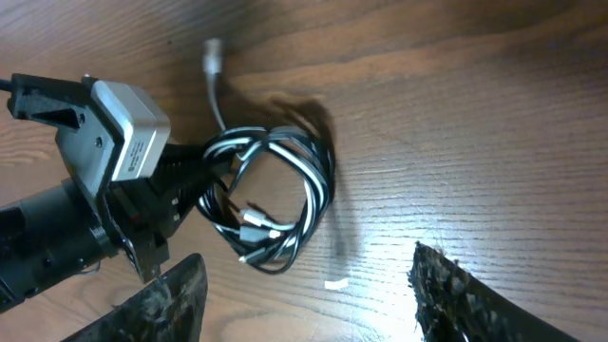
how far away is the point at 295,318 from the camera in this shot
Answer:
The depth at the point at 295,318 is 10.7 inches.
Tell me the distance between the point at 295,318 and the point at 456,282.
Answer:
In the real scene, the point at 295,318 and the point at 456,282 are separated by 9.1 inches, point to point.
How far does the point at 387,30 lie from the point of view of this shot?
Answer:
From the lens, the point at 387,30 is about 7.6 inches away.
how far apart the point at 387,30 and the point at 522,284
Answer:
The straight-line distance between the point at 387,30 and the point at 522,284 is 6.9 inches.
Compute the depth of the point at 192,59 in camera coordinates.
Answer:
The z-distance from the camera to the point at 192,59 is 11.0 inches.
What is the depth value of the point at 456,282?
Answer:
The camera's distance to the point at 456,282 comes out to 2.7 inches.
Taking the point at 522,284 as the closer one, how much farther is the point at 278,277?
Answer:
From the camera, the point at 278,277 is more distant than the point at 522,284 by 3.6 inches.
